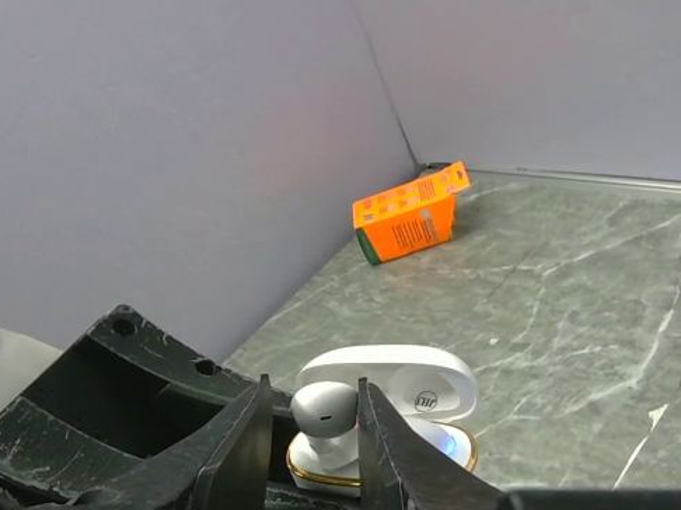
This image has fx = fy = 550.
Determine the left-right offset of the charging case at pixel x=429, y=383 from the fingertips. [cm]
Right 3.2 cm.
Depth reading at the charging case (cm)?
15.2 cm.
